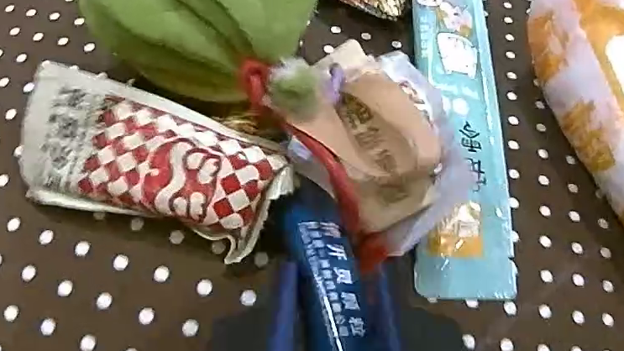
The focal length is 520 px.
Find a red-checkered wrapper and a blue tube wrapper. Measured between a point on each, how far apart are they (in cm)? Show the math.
Red-checkered wrapper: at (149, 164), depth ≈ 12.8 cm
Blue tube wrapper: at (334, 298), depth ≈ 11.5 cm
Difference in the image plane ≈ 5.6 cm
Depth difference = 12.8 - 11.5 = 1.3 cm
Total distance = sqrt(difference in the image plane^2 + depth difference^2) = sqrt(5.6^2 + 1.3^2) = 5.7 cm
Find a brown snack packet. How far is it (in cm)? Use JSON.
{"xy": [385, 147], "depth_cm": 13.3}
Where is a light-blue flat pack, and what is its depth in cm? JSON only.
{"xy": [460, 96], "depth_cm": 17.1}
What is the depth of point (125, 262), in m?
0.126
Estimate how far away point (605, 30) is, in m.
0.149
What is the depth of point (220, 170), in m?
0.128
